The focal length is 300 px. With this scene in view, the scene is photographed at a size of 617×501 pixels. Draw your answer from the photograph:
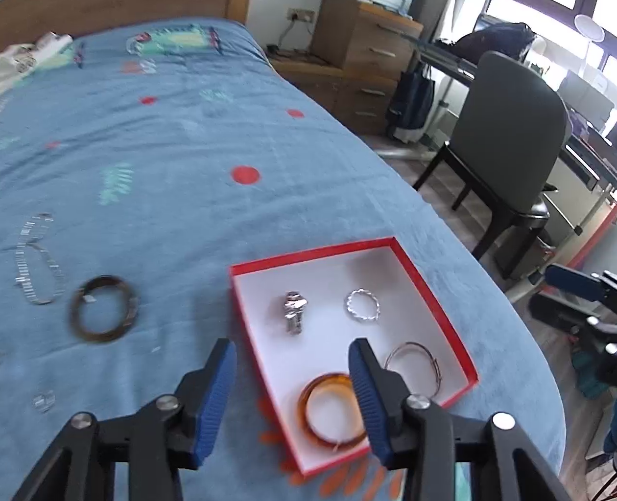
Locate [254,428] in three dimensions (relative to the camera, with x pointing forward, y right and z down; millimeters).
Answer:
(222, -45, 152)

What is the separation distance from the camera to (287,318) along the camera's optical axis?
300 mm

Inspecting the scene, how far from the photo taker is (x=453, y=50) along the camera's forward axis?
1.027 m

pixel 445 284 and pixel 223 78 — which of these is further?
pixel 223 78

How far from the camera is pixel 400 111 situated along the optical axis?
149.2cm

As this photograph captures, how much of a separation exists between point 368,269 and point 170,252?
23.9 centimetres

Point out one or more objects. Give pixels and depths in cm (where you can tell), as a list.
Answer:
- orange bangle (328, 415)
- dark bangle (103, 308)
- red box (427, 302): 32.6 cm
- silver chain (35, 258)

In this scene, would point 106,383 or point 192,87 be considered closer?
point 106,383

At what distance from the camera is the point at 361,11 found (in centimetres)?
117.6

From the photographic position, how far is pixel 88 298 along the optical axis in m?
0.253

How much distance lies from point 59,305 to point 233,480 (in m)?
0.248

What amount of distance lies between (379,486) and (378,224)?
1.121 ft

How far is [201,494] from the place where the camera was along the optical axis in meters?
0.169

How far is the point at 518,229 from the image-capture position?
118.4 cm

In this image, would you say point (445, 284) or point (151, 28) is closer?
point (445, 284)

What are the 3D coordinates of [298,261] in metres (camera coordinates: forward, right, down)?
(0.326, -0.010, 0.011)

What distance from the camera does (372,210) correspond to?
45.3 cm

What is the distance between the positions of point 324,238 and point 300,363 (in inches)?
6.75
